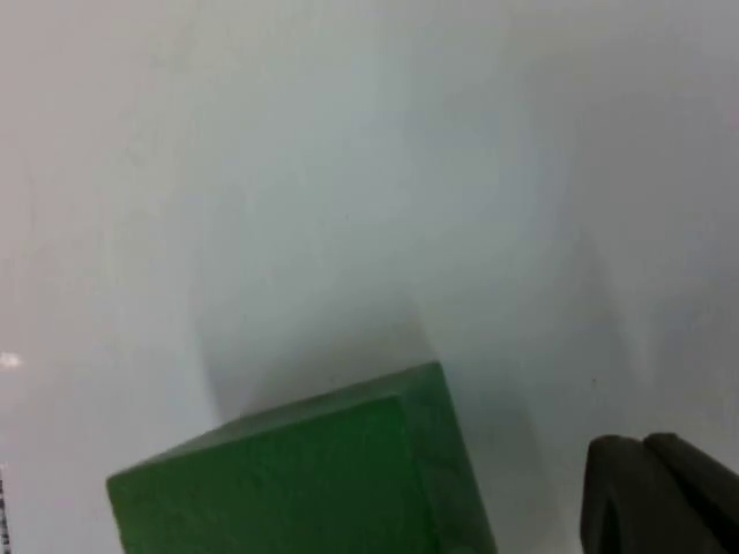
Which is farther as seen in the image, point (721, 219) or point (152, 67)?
point (152, 67)

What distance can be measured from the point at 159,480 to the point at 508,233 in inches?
3.39

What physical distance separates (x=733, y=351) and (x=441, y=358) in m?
0.058

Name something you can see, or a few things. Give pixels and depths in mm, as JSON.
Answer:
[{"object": "green cube", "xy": [312, 479], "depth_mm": 111}]

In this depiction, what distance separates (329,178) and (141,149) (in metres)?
0.050

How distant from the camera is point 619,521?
0.310 feet

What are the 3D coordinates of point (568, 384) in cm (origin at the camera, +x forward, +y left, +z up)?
(14.9, -4.2, -1.9)

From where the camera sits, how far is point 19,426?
18.3 centimetres

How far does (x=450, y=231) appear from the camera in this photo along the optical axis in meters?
0.156

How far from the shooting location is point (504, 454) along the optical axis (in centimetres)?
15.2

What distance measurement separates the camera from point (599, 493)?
110 millimetres

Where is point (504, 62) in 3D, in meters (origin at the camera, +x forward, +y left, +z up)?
(0.154, -0.029, 0.051)

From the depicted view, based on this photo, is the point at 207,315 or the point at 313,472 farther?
the point at 207,315

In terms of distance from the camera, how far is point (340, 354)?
0.530 ft

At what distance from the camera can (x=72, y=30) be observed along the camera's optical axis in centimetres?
18.1

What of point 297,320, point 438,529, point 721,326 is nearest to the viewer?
point 438,529

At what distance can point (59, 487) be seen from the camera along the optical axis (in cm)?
18.0

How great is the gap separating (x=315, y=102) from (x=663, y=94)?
0.246 feet
